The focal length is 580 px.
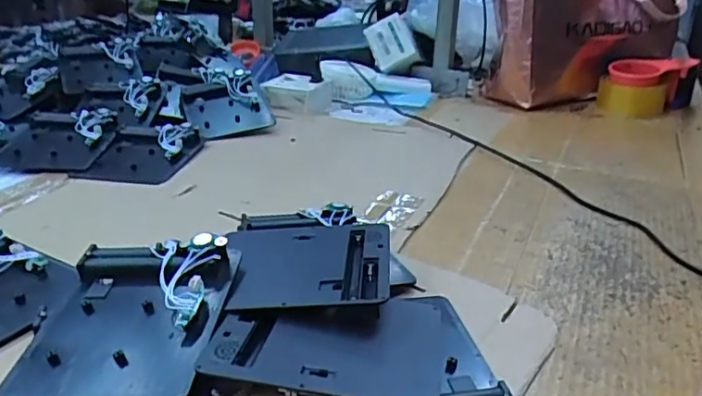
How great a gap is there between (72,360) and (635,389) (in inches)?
13.43

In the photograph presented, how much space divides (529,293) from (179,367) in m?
0.26

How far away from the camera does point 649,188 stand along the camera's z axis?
647 millimetres

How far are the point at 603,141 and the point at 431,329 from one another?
0.55 metres

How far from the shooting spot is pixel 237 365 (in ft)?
1.07

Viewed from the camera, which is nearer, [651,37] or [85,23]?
[651,37]

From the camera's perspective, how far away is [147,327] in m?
0.36

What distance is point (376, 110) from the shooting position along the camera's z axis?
3.165 feet

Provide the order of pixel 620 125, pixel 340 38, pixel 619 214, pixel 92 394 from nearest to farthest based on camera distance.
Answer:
pixel 92 394, pixel 619 214, pixel 620 125, pixel 340 38

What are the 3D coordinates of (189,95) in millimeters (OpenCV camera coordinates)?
(-240, -152, 867)

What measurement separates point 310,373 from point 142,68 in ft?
2.56

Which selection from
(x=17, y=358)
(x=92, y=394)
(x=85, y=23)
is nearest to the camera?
(x=92, y=394)

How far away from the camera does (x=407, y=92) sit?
39.65 inches

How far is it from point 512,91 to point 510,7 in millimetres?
128

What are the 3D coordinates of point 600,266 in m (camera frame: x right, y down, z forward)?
(0.212, 0.058, 0.490)

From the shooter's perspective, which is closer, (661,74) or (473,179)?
(473,179)

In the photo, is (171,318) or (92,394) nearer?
(92,394)

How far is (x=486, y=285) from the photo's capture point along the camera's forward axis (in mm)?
452

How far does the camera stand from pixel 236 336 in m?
0.35

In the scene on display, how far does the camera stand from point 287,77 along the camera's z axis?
98.8cm

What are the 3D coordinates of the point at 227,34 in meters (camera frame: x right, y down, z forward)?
(-0.349, -0.462, 1.643)

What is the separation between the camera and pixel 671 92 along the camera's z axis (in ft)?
3.02

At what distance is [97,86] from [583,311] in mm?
736
